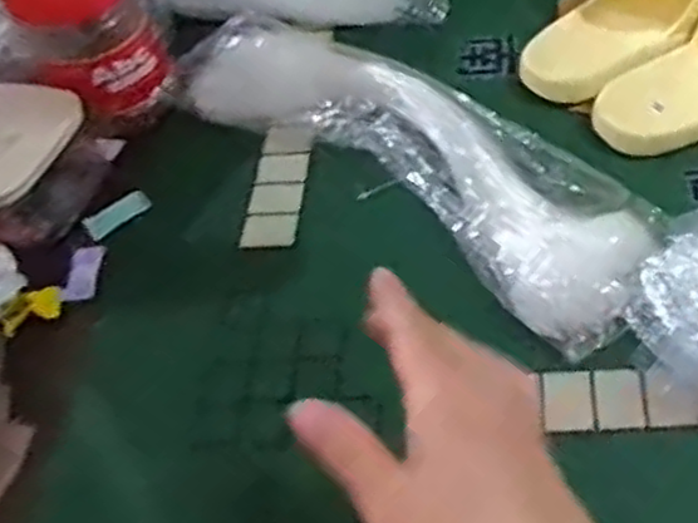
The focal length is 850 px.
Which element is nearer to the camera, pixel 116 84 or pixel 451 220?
pixel 451 220

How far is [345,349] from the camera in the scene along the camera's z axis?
0.573m

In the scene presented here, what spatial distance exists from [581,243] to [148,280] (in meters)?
0.303

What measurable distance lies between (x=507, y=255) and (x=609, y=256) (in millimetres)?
67

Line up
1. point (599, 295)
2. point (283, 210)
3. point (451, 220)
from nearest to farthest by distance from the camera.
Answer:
point (599, 295), point (451, 220), point (283, 210)

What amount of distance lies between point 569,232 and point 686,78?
200mm

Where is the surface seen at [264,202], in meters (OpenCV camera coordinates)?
(-0.061, -0.045, 0.659)

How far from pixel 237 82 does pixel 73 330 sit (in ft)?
0.752

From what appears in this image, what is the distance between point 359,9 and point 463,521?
634mm

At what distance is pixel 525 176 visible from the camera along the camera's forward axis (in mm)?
583

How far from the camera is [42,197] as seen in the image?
0.705 metres

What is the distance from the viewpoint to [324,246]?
62.3cm

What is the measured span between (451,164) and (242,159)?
7.14 inches

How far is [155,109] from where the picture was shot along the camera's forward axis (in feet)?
2.357

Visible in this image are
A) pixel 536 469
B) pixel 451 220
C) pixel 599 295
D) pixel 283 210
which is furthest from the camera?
pixel 283 210

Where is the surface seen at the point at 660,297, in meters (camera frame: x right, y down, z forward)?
(0.193, 0.024, 0.507)

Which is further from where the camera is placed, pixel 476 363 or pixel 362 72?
pixel 362 72

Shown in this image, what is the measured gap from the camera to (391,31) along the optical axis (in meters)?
0.749

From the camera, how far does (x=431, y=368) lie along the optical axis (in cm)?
31.3

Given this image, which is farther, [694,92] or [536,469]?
[694,92]

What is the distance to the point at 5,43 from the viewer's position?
2.348 feet

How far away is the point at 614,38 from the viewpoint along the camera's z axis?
0.659 meters

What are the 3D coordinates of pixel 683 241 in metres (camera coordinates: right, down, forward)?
(0.216, -0.012, 0.523)
